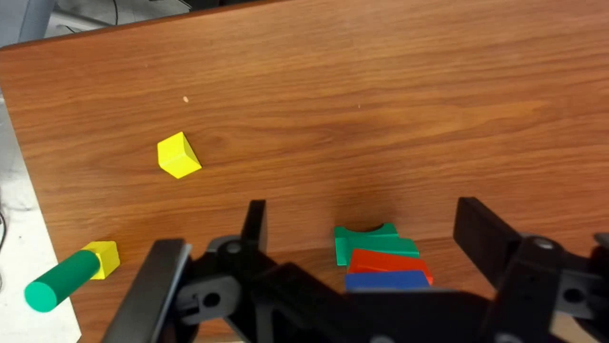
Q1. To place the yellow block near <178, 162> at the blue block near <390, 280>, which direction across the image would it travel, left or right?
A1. Right

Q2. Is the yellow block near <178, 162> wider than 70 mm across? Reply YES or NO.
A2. NO

